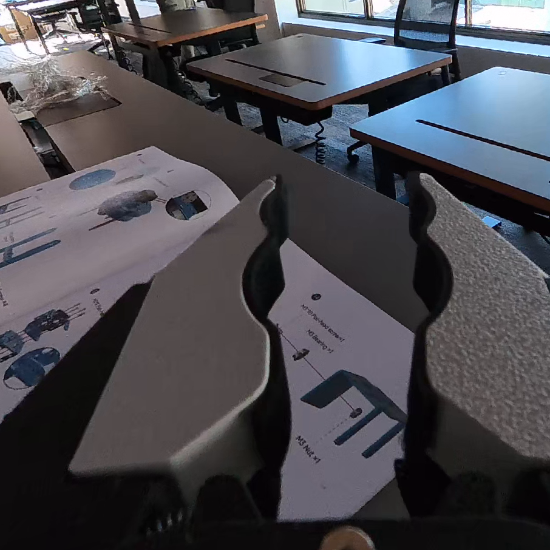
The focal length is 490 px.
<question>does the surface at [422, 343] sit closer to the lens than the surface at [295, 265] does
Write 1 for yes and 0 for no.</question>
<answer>1</answer>
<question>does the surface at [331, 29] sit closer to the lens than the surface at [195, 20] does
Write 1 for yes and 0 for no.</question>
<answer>0</answer>
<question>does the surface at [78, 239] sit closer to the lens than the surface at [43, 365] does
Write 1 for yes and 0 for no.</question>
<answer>0</answer>
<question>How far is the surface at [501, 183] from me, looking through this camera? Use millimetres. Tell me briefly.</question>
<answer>Looking through the camera, the surface at [501, 183] is about 1058mm away.</answer>
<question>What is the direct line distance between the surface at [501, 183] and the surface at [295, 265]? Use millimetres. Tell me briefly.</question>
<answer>The direct distance between the surface at [501, 183] and the surface at [295, 265] works out to 957mm.</answer>
